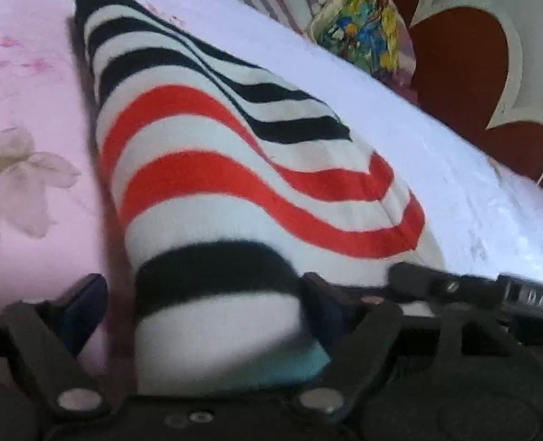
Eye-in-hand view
Q: Does the photo show a red-and-white headboard?
A: yes
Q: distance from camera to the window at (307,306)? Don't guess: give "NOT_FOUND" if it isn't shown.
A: NOT_FOUND
Q: From where this photo was taken, how far away is the spot at (267,348)?
A: about 4.6 inches
Q: Tell me the distance between the camera and the spot at (442,113).
A: about 63.8 inches
